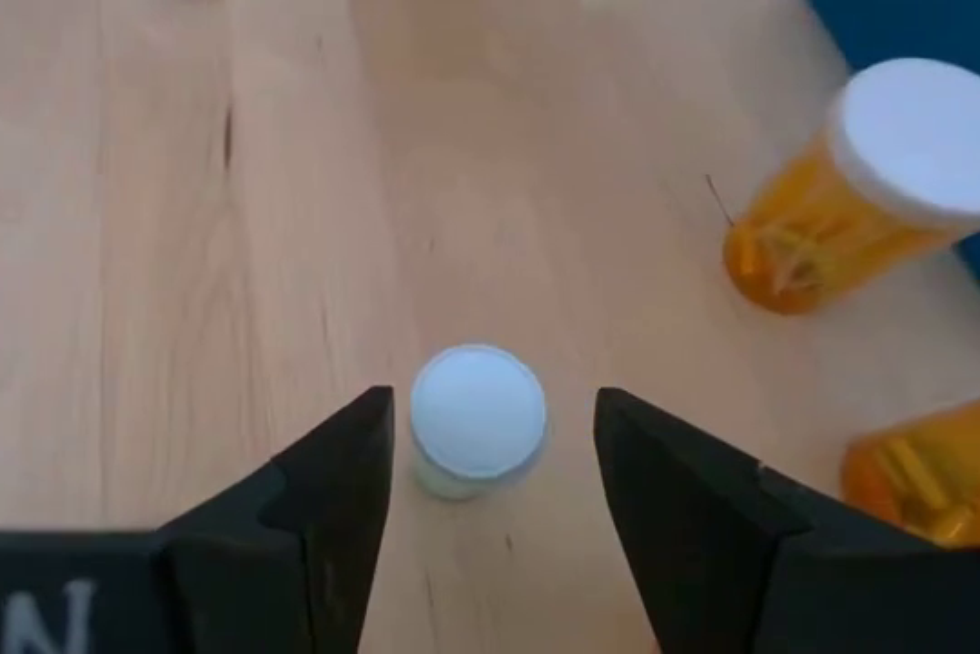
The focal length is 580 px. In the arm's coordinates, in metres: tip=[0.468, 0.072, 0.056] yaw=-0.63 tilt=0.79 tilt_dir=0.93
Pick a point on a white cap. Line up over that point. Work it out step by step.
White cap: pixel (924, 120)
Going straight down, the gripper lands at: (495, 426)
Error right in the picture ≈ 0.095 m
Error up in the picture ≈ 0.065 m
Picture right, in the arm's axes = (cos(yaw), sin(yaw)) = (cos(-0.63), sin(-0.63)) = (0.808, -0.589)
Picture up, in the arm's axes = (-sin(yaw), cos(yaw)) = (0.589, 0.808)
Move = error right × picture right + error up × picture up = 0.095 × (0.808, -0.589) + 0.065 × (0.589, 0.808) = (0.115, -0.003) m
Target = tip + move = (0.468, 0.072) + (0.115, -0.003) = (0.583, 0.069) m
Distance to move = √(0.115² + (-0.003)²) = 0.115 m
Lined up before moving (within 0.02 m)? 0.115 ≥ 0.02, so no
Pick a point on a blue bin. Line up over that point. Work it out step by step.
Blue bin: pixel (950, 29)
Going straight down, the gripper lands at: (495, 426)
Error right in the picture ≈ 0.153 m
Error up in the picture ≈ 0.136 m
Picture right, in the arm's axes = (cos(yaw), sin(yaw)) = (cos(-0.63), sin(-0.63)) = (0.808, -0.589)
Picture up, in the arm's axes = (-sin(yaw), cos(yaw)) = (0.589, 0.808)
Move = error right × picture right + error up × picture up = 0.153 × (0.808, -0.589) + 0.136 × (0.589, 0.808) = (0.204, 0.020) m
Target = tip + move = (0.468, 0.072) + (0.204, 0.020) = (0.672, 0.092) m
Distance to move = √(0.204² + 0.020²) = 0.205 m
Lined up before moving (within 0.02 m)? 0.205 ≥ 0.02, so no
